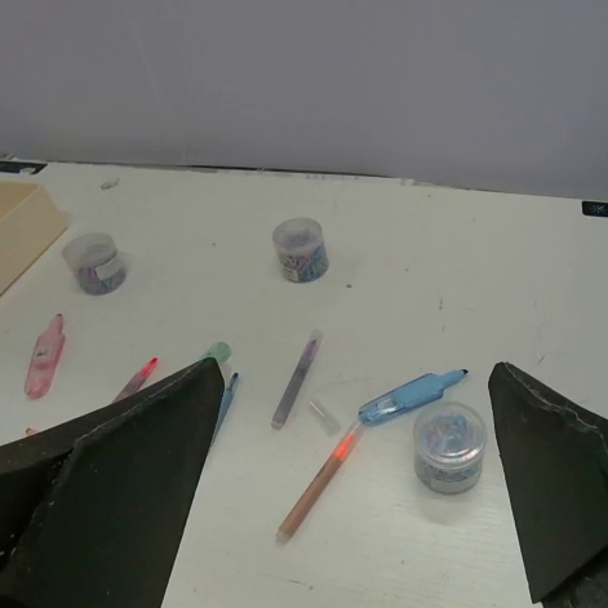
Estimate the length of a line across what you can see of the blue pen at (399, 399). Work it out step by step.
Actual size ≈ 11.4 cm
Opposite edges: (359, 417), (466, 371)
Size in the image = √((466 - 359)² + (417 - 371)²) = 116 px
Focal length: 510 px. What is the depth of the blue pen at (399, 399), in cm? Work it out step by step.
Depth = focal length × actual size / size in the image = 510 × 11.4 / 116 = 50.1 cm
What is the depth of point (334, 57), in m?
0.664
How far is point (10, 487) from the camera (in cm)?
6.4
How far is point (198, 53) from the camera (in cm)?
70.2
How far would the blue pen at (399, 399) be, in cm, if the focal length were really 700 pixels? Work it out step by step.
Depth = focal length × actual size / size in the image = 700 × 11.4 / 116 = 68.8 cm
